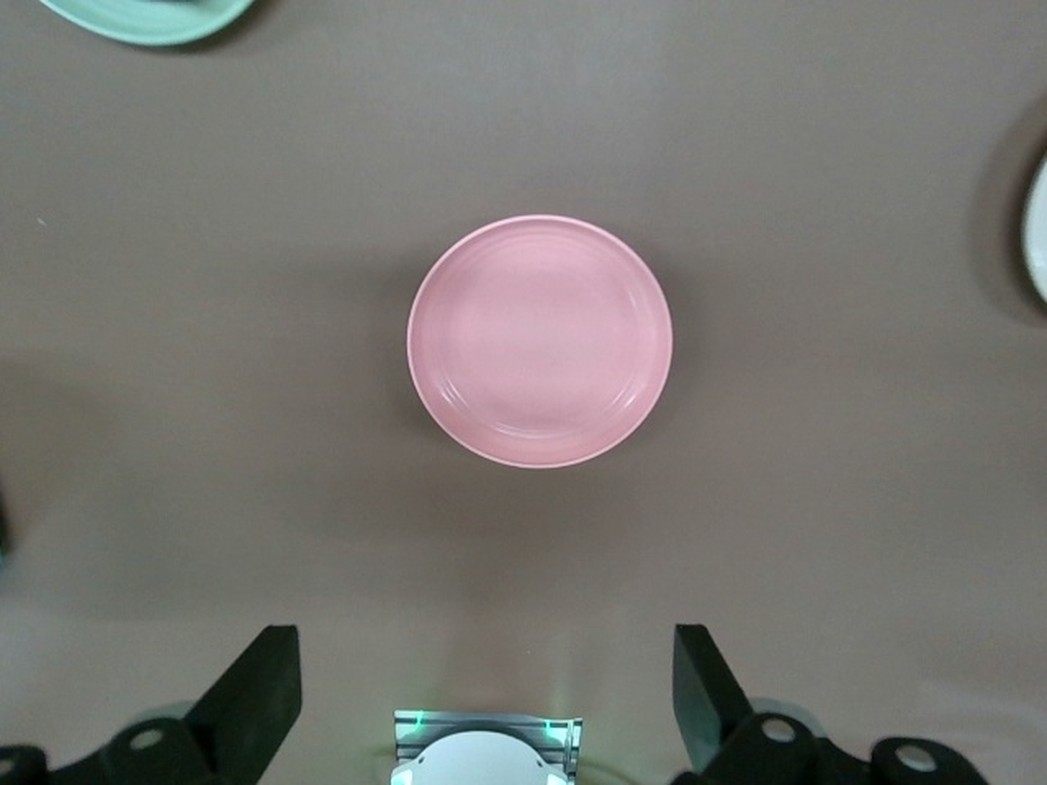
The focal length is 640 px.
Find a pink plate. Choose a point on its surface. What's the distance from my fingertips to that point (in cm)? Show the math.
Where the fingertips would meet: pixel (488, 639), depth ~ 16.4 cm
Pink plate: pixel (540, 342), depth ~ 49.6 cm
Forward = object depth - fingertip depth = 49.6 - 16.4 = 33.2 cm
Right of the fingertips ~ 2.0 cm
Down from the fingertips ~ -10.7 cm
Straight-line distance = sqrt(forward**2 + right**2 + down**2) = sqrt(33.2**2 + 2.0**2 + (-10.7)**2) = 34.9 cm
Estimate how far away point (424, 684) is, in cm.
63.1
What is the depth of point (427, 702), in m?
0.641
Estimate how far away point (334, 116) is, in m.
0.435
